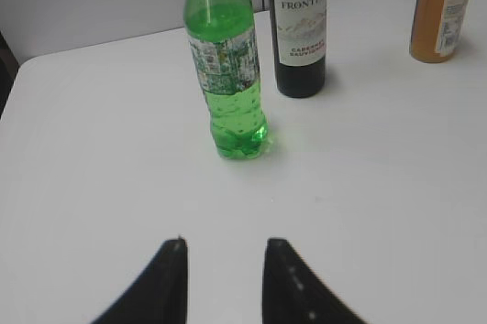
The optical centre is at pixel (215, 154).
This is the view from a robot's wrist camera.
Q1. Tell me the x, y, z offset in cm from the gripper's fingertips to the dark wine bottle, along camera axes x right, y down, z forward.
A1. (8.6, -16.9, 35.7)

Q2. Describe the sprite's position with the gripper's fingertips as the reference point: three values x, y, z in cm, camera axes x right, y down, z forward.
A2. (0.9, -11.1, 28.5)

